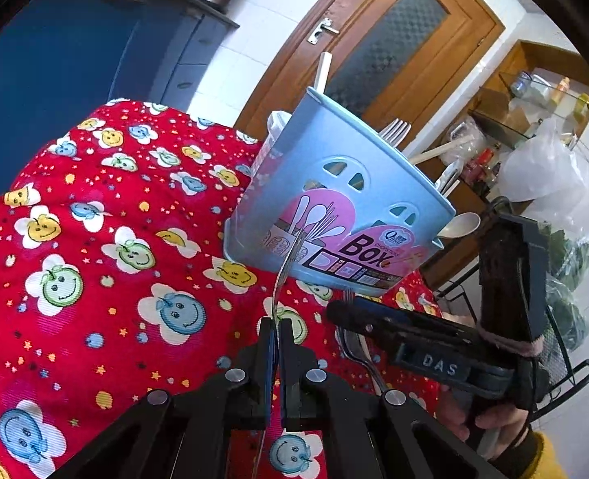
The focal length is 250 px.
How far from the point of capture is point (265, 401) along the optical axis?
64 millimetres

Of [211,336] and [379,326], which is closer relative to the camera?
[211,336]

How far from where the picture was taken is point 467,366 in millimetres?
98

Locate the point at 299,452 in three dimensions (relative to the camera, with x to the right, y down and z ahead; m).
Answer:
(0.005, 0.126, 0.110)

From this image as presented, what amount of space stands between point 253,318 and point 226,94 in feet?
4.439

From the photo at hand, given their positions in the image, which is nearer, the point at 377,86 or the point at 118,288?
the point at 118,288

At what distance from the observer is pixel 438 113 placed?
45.39 inches

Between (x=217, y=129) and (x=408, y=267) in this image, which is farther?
(x=217, y=129)

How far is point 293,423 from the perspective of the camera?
0.060 m

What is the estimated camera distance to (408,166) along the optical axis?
148 millimetres

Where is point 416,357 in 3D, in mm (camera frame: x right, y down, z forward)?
(67, 62, 114)

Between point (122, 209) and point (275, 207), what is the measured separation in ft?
0.401

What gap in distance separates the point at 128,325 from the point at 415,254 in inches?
9.24

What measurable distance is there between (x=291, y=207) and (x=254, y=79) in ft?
4.181

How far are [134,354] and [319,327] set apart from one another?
0.132m

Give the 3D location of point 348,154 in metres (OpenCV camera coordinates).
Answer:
(0.033, -0.051, 0.143)

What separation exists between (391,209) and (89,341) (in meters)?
0.204

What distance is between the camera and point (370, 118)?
123.7cm

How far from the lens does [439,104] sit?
1.119 m

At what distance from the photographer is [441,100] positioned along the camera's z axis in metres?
1.100

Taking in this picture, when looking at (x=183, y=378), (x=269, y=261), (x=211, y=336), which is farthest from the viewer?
(x=269, y=261)

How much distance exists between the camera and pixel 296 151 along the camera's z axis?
146 mm

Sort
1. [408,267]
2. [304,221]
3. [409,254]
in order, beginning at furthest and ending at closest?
[408,267] > [409,254] > [304,221]
